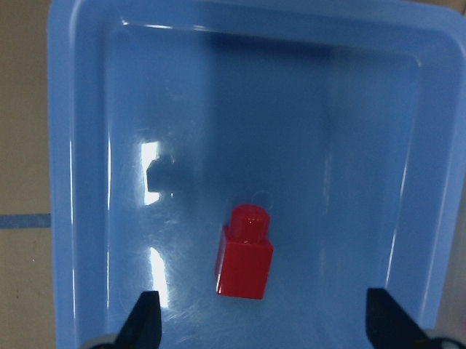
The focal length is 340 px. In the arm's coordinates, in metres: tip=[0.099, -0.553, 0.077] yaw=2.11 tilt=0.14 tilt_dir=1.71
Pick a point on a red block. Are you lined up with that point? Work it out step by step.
Red block: at (246, 250)
Where the gripper would land: (243, 250)
Offset right in the picture ≈ 0.002 m
Offset up in the picture ≈ 0.000 m
Picture right, in the arm's axes = (cos(yaw), sin(yaw)) = (cos(2.11), sin(2.11)) = (-0.513, 0.858)
Picture up, in the arm's axes = (-sin(yaw), cos(yaw)) = (-0.858, -0.513)
Move = offset right × picture right + offset up × picture up = 0.002 × (-0.513, 0.858) + 0.000 × (-0.858, -0.513) = (-0.001, 0.002) m
Target = tip + move = (0.099, -0.553) + (-0.001, 0.002) = (0.098, -0.551) m
Distance to move = √((-0.001)² + 0.002²) = 0.002 m
Lined up (within 0.02 m)? 0.002 < 0.02, so yes
